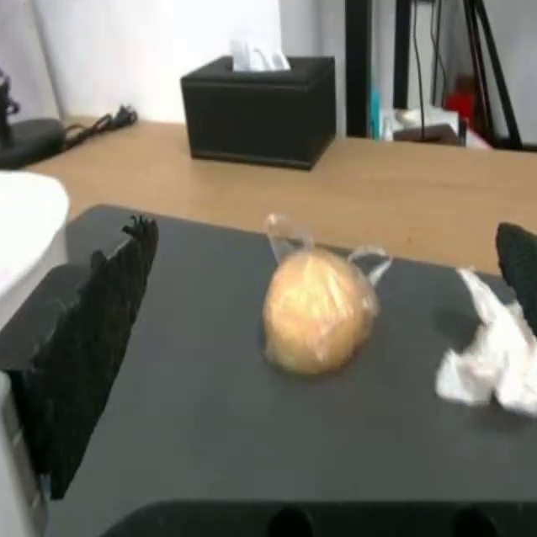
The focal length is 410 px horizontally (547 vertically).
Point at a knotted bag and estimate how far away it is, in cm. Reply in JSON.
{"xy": [320, 311], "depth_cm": 28.5}
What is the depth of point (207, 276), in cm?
40.4
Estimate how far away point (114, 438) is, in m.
0.282
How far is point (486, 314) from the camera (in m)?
0.289
